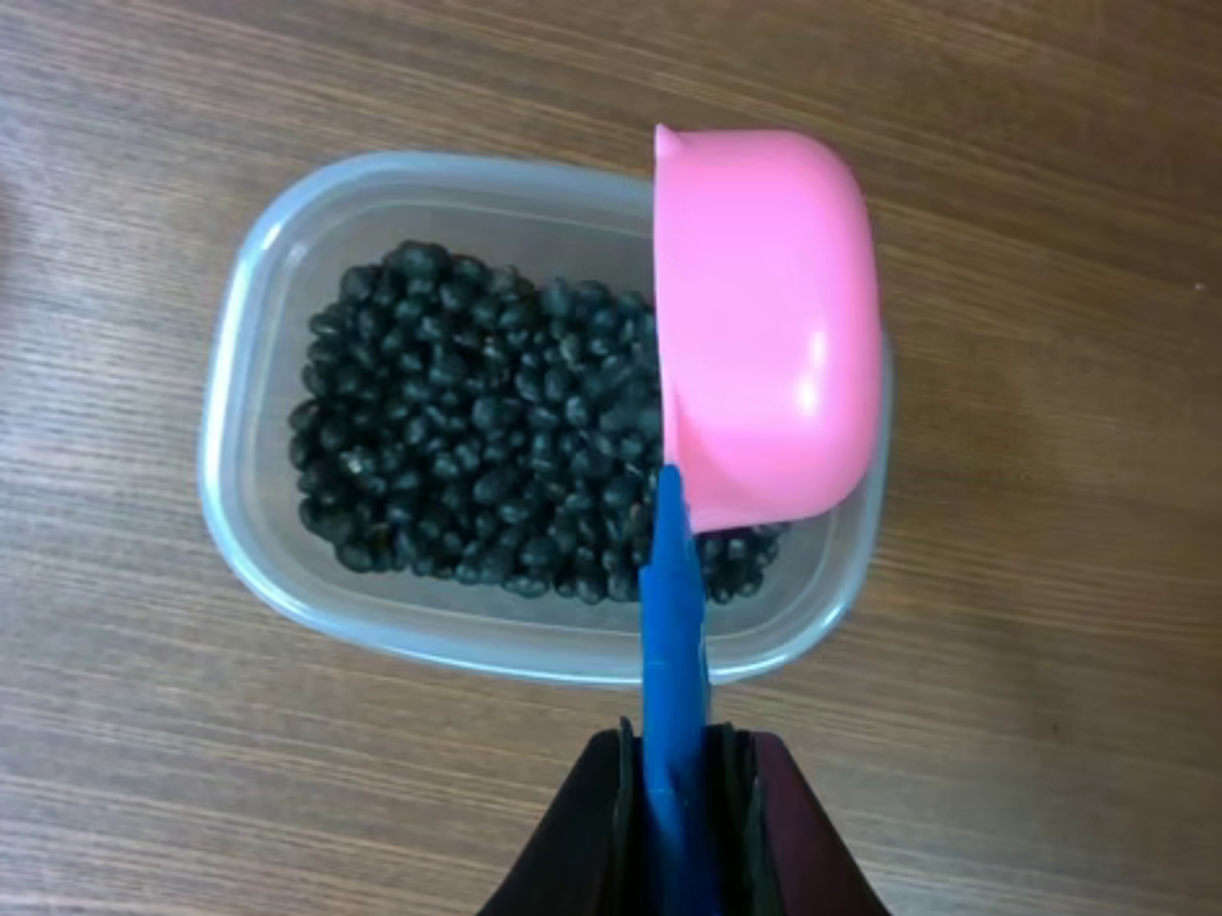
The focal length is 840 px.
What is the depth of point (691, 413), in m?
0.128
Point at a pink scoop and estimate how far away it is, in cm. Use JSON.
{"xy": [766, 286], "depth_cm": 12.7}
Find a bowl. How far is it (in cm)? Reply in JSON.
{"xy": [548, 219], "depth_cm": 20.8}
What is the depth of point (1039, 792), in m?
0.293
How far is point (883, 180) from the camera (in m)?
0.293
